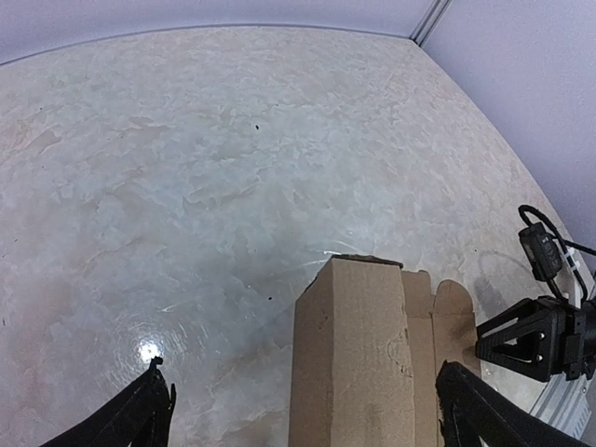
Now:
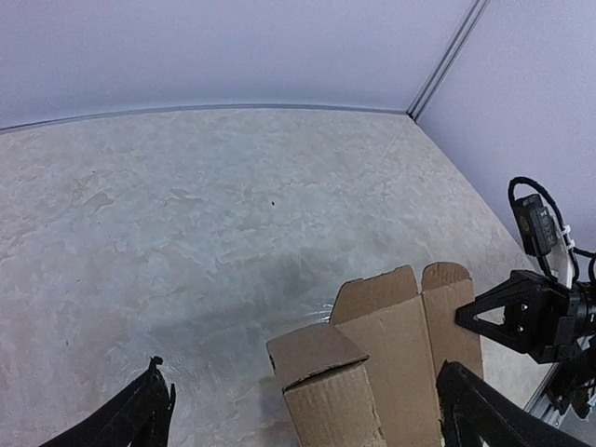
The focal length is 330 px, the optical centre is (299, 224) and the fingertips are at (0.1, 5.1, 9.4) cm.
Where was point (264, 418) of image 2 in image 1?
[252, 407]
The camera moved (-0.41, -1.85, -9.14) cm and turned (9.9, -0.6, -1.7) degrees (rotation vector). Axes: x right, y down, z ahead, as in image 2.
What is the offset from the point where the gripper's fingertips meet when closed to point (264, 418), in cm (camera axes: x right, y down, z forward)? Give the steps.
In image 1: (252, 407)
Lens distortion: too large to triangulate
Depth by eye ~ 28.5 cm
Right of the camera ~ -3.4 cm
Down from the camera ~ 19.2 cm
From the fingertips = (right, down, depth) - fingertips = (-3.4, 19.2, 28.5) - (0.1, 5.1, 9.4) = (-3.5, 14.1, 19.1) cm
Would closing now pinch that exact spot? no
